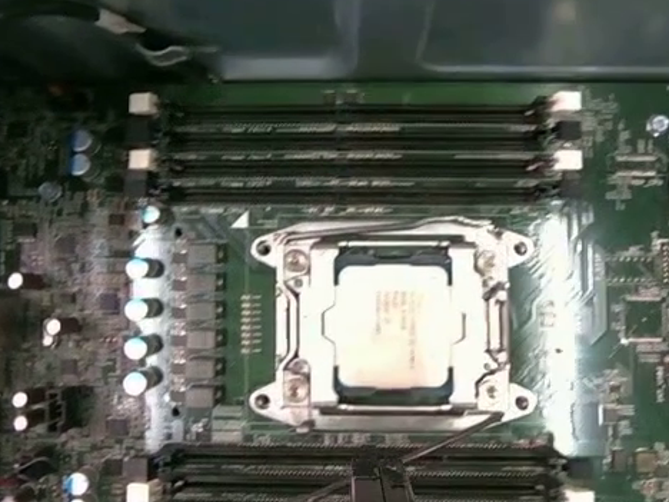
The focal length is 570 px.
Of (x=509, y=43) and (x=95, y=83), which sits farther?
(x=95, y=83)

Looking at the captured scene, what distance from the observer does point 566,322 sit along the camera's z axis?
204 mm

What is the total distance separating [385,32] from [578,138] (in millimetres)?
75

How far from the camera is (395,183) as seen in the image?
0.210 meters

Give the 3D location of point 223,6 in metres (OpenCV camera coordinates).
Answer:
(-0.032, -0.071, 0.166)

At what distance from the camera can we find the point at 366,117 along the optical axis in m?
0.209

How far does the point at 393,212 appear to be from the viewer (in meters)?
0.208

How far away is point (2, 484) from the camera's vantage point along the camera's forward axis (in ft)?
0.653

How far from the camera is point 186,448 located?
20.1 cm

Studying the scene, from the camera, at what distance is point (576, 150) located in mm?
191

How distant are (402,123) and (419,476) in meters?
0.128

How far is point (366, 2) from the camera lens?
0.527 feet

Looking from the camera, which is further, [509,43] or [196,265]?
[196,265]

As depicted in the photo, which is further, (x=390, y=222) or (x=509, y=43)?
(x=390, y=222)

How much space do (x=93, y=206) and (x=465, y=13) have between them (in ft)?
0.485

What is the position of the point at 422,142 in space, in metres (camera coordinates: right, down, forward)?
(0.032, -0.040, 0.207)

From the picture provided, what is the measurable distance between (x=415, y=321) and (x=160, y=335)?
9.4cm

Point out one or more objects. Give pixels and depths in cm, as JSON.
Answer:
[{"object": "silver cpu cover", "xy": [300, 341], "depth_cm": 20.2}]
